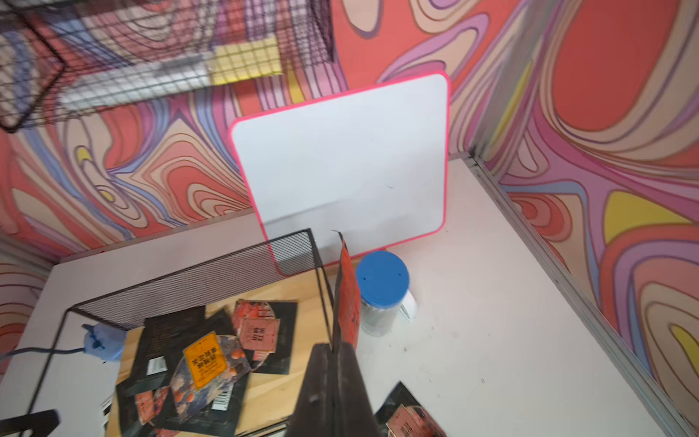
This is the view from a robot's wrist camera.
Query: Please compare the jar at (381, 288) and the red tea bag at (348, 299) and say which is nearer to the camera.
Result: the red tea bag
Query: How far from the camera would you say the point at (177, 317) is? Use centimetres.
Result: 34.8 cm
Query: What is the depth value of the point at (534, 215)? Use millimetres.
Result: 552 mm
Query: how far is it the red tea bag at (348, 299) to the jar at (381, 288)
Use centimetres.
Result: 18.1 cm
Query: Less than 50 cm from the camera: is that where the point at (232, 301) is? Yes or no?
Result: yes
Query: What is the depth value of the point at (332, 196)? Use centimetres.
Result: 42.4 cm
